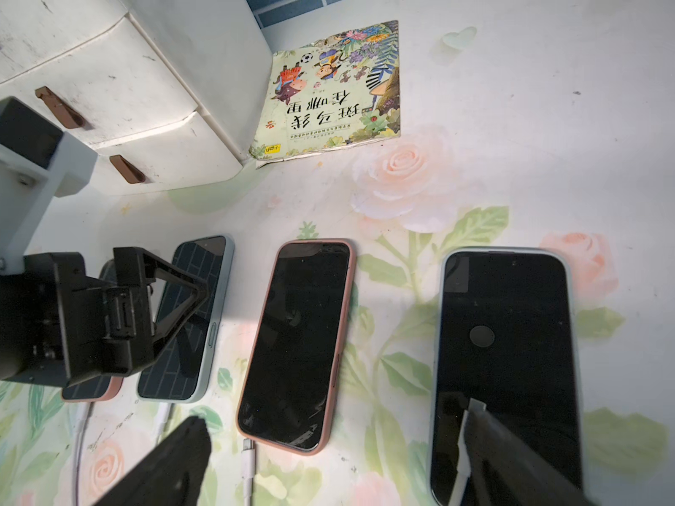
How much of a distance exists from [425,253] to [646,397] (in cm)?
13.9

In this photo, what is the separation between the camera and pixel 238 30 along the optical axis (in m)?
0.33

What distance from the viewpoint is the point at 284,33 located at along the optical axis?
452 mm

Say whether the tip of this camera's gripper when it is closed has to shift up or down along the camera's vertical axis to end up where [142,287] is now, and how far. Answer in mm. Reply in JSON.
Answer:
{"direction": "up", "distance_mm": 36}

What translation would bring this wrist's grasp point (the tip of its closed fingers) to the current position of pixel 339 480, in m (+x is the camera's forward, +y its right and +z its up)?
(0.087, 0.004, -0.084)

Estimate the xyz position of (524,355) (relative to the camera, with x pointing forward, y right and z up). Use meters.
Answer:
(0.172, 0.111, -0.057)

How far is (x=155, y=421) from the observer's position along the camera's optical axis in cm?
23.9

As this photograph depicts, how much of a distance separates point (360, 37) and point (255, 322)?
1.166ft

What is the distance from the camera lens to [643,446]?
0.478 feet

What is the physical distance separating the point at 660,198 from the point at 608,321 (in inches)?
3.50

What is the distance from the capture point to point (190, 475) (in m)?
0.08

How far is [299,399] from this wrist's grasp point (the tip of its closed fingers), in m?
0.12

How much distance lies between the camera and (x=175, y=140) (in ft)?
0.97

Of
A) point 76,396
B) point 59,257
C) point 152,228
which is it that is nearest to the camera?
point 59,257

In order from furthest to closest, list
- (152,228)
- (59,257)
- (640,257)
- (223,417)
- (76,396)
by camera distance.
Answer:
(152,228)
(76,396)
(223,417)
(640,257)
(59,257)

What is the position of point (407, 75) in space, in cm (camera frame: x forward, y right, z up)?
(32.0, 7.6, 18.1)

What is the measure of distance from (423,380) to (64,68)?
1.233ft

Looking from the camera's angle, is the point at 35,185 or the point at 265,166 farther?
the point at 265,166

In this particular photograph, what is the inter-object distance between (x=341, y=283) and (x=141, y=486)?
0.17m

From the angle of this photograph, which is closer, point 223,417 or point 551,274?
point 551,274

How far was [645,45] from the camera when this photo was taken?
24.5cm

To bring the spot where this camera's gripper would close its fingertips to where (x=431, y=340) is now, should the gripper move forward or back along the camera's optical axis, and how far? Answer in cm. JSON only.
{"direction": "forward", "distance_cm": 10.5}

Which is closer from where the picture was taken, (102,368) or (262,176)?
(102,368)

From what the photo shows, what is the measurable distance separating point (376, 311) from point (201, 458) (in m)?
0.15

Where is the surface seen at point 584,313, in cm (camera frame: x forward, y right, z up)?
(17.7, 15.0, -3.5)

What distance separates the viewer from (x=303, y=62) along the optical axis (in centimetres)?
38.6

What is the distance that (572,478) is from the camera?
0.474ft
